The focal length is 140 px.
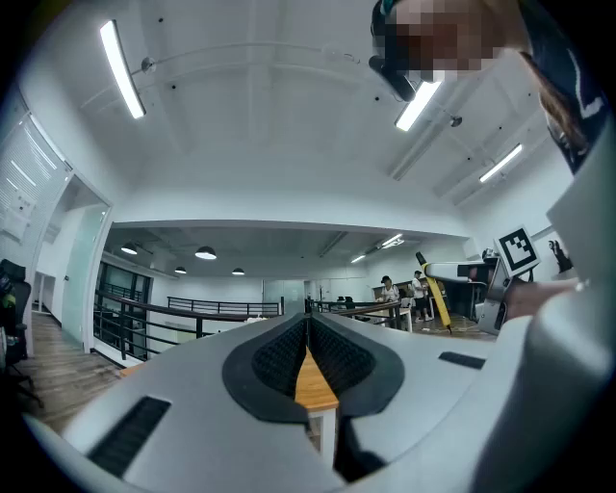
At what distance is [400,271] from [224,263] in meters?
8.144

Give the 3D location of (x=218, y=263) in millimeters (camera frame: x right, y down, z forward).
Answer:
(-4375, 911, 6428)

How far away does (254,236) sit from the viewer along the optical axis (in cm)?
525.1

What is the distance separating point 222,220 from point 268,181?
34.88 inches

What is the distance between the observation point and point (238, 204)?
1.825m

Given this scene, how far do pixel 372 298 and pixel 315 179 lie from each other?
22.673 feet

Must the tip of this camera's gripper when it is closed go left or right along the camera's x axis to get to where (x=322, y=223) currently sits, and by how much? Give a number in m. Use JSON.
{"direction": "right", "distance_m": 0.201}

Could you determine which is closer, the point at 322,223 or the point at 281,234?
the point at 322,223

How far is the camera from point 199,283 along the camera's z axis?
6325mm

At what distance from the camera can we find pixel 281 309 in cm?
661.2

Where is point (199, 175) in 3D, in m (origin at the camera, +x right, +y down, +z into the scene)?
(-1.721, -1.104, 1.881)

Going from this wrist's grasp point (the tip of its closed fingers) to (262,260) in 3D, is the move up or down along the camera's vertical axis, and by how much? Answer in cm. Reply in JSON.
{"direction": "down", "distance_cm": 71.2}

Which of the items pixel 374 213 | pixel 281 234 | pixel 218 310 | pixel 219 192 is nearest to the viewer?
pixel 219 192

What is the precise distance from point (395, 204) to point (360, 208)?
2.794ft

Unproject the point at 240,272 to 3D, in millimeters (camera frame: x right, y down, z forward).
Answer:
(-2909, 1179, 5890)

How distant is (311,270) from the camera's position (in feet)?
23.617

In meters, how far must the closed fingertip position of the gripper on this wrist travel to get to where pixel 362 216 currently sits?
2.263

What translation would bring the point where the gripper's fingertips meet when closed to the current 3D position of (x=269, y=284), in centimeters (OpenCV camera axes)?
(-201.6, 207.5, 737.0)

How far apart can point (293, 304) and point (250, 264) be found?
3.063 m

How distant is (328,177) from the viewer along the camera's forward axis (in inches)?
91.69

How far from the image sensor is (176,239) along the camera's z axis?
4.721 m

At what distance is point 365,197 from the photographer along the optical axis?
232.7 cm

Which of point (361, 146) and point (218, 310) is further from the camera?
point (218, 310)

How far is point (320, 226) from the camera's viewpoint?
2033 millimetres

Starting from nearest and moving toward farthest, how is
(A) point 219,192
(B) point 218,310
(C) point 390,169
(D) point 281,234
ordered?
(A) point 219,192 < (C) point 390,169 < (D) point 281,234 < (B) point 218,310

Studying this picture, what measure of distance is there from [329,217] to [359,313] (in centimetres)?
134.3

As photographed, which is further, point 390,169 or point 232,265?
point 232,265
